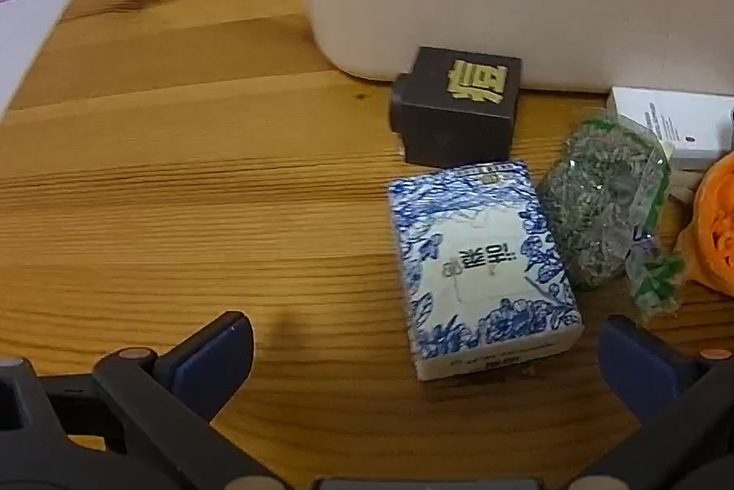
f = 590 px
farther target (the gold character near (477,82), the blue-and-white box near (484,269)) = the gold character
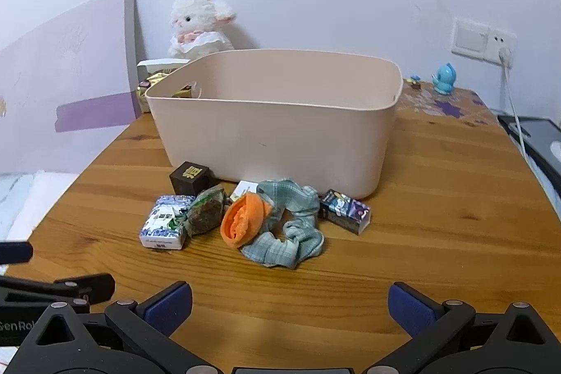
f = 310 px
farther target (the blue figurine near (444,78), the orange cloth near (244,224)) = the blue figurine
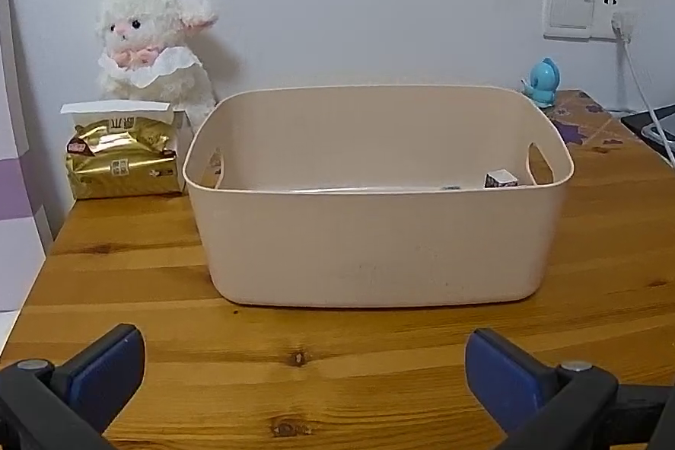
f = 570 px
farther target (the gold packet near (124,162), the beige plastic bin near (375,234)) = the gold packet
